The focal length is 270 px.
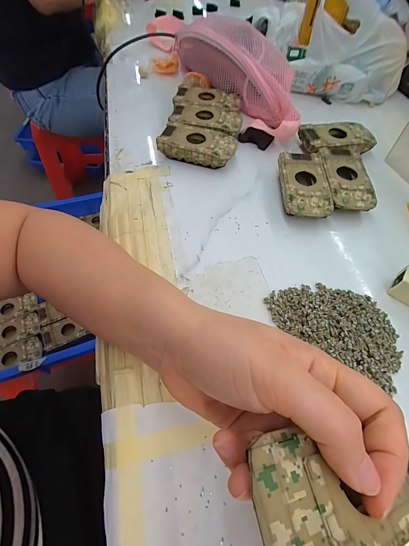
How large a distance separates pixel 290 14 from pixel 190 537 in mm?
801

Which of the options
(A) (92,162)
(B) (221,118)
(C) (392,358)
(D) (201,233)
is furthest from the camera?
(A) (92,162)

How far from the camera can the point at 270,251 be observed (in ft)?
0.932

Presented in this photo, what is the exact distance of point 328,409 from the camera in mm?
106

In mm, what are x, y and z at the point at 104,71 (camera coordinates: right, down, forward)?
(-181, -366, 489)

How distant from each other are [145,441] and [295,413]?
0.129m

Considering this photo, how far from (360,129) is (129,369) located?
1.356ft

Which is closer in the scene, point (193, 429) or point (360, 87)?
point (193, 429)

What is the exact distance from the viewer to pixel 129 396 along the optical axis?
0.204 metres

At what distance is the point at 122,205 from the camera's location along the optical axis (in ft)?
1.016

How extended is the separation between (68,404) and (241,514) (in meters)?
0.305

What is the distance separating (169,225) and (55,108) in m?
0.731

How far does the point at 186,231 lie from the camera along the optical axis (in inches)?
11.62

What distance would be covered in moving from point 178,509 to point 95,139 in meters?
0.985

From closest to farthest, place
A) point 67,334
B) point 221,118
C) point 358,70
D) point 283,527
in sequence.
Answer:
point 283,527, point 221,118, point 358,70, point 67,334

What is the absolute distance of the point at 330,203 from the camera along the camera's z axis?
0.292m

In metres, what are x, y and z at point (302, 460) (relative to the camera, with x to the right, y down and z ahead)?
(0.040, 0.077, 0.111)

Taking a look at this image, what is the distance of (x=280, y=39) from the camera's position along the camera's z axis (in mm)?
526

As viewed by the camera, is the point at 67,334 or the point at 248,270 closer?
the point at 248,270

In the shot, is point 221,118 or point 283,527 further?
point 221,118

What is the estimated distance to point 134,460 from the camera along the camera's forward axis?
183 mm

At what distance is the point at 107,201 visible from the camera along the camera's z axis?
319 millimetres

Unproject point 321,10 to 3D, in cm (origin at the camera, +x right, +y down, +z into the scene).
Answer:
(16.6, -37.1, 38.1)
